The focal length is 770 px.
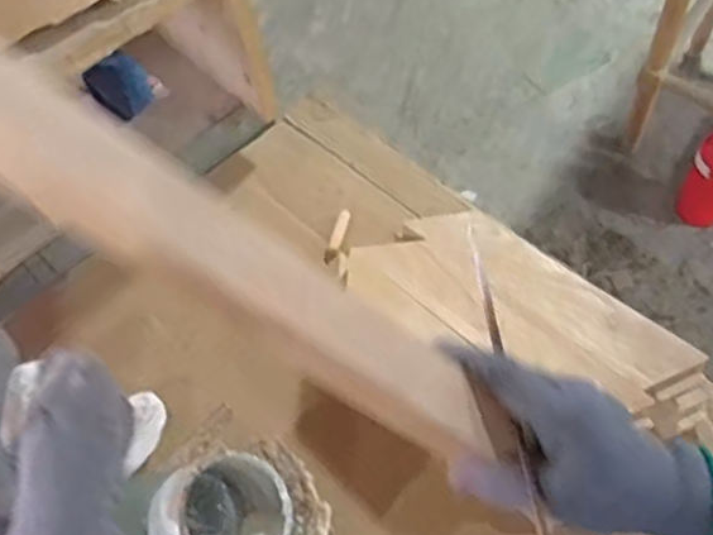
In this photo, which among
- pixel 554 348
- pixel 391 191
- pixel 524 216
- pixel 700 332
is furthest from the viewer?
pixel 524 216

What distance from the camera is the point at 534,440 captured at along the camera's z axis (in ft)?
1.186

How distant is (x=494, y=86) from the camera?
76.36 inches

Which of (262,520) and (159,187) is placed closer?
(159,187)

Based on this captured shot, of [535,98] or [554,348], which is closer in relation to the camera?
[554,348]

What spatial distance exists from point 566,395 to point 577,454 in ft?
0.093

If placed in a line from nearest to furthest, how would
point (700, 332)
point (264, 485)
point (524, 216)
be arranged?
point (264, 485)
point (700, 332)
point (524, 216)

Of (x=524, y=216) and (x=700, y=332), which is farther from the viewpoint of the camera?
(x=524, y=216)

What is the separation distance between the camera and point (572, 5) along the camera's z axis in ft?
6.971

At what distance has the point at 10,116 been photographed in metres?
0.294

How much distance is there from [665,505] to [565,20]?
1.946 m

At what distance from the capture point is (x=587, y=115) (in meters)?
1.881

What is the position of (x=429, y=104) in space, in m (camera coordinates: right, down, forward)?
(0.178, -0.393, 1.876)

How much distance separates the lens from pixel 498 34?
199.1cm

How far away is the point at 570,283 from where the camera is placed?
70.3 cm

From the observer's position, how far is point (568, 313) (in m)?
0.691

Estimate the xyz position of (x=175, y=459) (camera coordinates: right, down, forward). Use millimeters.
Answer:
(-131, 141, 576)

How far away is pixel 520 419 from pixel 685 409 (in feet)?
1.323

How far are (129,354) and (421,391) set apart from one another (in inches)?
19.82

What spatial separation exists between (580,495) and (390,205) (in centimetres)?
54.5

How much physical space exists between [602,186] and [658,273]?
9.93 inches

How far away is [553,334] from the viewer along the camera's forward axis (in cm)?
68.2

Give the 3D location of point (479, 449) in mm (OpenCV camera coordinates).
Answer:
(59, 88, 364)
